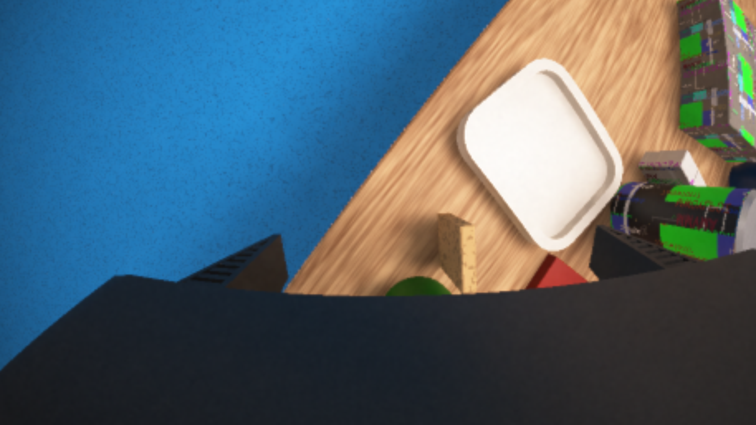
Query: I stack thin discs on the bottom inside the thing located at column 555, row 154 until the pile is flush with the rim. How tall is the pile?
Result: ~11 millimeters.
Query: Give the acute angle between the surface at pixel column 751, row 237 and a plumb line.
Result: ~89 deg.
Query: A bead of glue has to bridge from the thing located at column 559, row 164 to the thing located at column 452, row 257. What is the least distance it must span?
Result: ~33 millimeters.
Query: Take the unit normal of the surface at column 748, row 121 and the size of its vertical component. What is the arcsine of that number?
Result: ~90 deg.
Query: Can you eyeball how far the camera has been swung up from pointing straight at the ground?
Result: ~7 deg.
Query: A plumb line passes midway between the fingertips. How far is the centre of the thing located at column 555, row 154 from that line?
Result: ~117 millimeters.
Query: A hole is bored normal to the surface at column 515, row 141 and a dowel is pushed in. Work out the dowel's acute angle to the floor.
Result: ~90 deg.
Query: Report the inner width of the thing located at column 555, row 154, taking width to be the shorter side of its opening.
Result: ~87 millimeters.
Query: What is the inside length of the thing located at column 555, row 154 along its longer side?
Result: ~107 millimeters.
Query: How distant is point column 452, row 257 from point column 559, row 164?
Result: ~113 millimeters.
